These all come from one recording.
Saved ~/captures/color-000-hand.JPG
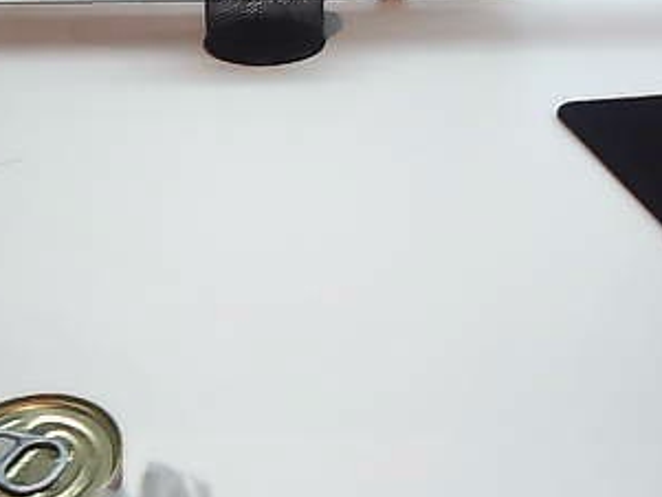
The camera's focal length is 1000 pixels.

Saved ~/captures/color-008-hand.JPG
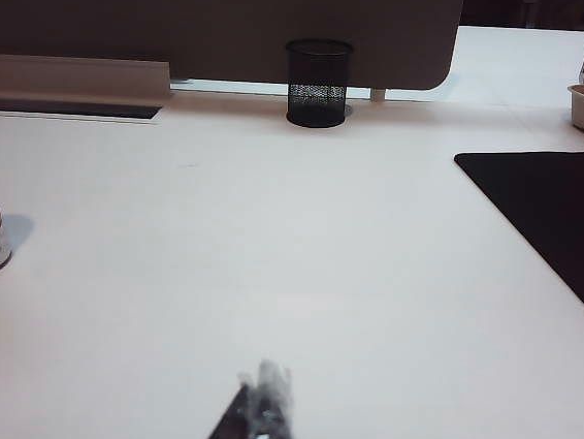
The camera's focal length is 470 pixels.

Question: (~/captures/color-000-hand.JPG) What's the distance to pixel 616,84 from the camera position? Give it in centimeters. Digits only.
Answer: 61.5

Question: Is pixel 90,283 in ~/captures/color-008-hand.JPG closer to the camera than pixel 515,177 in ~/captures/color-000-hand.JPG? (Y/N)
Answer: Y.

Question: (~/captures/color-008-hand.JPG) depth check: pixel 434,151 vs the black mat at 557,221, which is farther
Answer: pixel 434,151

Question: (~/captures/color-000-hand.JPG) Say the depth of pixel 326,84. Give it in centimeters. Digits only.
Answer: 61.4

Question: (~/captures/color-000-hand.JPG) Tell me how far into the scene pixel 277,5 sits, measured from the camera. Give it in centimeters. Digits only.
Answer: 62.8

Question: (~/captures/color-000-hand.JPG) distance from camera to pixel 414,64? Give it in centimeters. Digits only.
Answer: 64.3

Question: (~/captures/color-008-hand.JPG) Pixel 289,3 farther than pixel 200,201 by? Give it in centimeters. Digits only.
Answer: 20.4

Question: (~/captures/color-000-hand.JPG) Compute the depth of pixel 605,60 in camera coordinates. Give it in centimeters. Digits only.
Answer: 64.7

